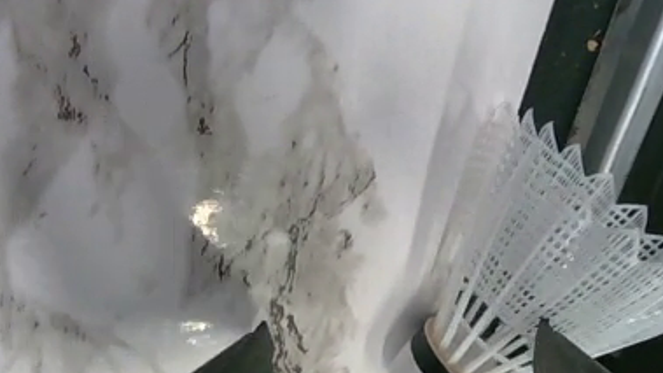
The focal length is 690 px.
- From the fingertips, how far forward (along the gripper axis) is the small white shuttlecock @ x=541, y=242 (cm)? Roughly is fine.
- 2 cm.
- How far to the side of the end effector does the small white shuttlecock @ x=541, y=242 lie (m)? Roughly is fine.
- 0.03 m right.
